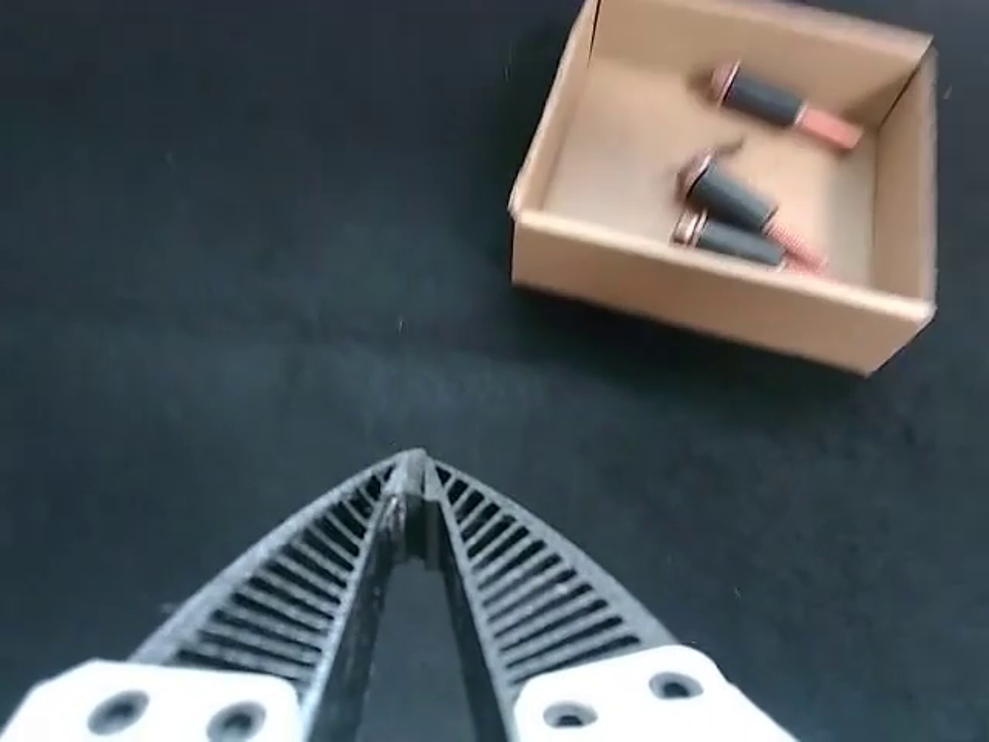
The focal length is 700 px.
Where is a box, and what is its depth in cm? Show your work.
Position in the image: (696, 296)
Edges: (542, 113), (936, 215)
Size in pixels = sqrt((936 - 542)^2 + (215 - 113)^2) = 407 px
True size ≈ 16.0 cm
Depth = focal length * true size / size in pixels = 700 * 16.0 / 407 = 27.5 cm
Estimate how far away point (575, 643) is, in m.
0.09
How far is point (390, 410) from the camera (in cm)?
25.8
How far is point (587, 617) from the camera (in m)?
0.09
